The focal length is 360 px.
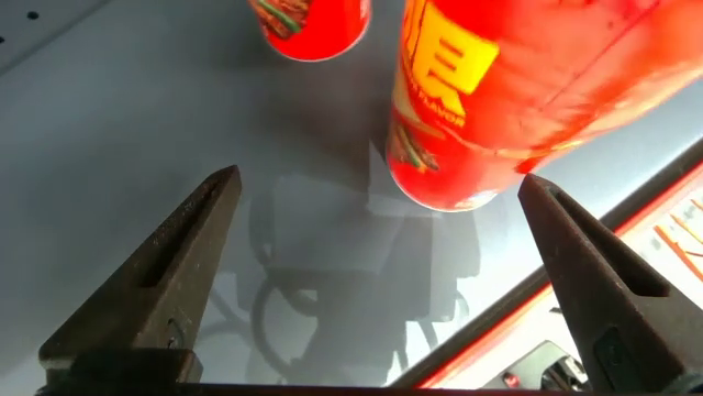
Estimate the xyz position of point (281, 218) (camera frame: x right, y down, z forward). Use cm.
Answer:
(-3.9, 0.9, 20.0)

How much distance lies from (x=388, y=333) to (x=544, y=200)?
10.7 centimetres

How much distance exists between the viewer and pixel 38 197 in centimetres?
21.3

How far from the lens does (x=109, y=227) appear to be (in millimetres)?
206

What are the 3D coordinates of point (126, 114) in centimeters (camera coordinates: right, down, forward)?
(-13.8, -5.3, 21.8)

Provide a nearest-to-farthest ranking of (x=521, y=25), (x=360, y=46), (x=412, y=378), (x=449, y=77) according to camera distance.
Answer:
(x=521, y=25)
(x=449, y=77)
(x=412, y=378)
(x=360, y=46)

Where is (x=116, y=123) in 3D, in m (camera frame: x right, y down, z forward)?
(-0.144, -0.048, 0.218)

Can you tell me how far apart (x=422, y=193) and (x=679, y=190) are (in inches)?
5.32

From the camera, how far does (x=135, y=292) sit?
77 mm

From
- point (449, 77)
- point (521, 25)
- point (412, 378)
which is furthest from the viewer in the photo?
point (412, 378)

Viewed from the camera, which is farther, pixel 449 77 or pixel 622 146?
pixel 622 146

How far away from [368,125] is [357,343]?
118 millimetres

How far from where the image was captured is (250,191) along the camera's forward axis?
20.4cm

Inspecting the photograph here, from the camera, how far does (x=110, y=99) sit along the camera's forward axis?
22.1 cm

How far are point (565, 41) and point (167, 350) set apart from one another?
0.090 m

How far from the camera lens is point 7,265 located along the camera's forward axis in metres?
0.206

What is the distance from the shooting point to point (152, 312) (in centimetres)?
7.3

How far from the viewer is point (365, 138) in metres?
0.205

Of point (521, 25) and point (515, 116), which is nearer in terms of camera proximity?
point (521, 25)

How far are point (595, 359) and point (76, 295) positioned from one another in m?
0.242

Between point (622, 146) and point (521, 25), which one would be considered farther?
point (622, 146)

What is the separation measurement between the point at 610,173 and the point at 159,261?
0.217 metres

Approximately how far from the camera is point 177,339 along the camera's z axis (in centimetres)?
8.3
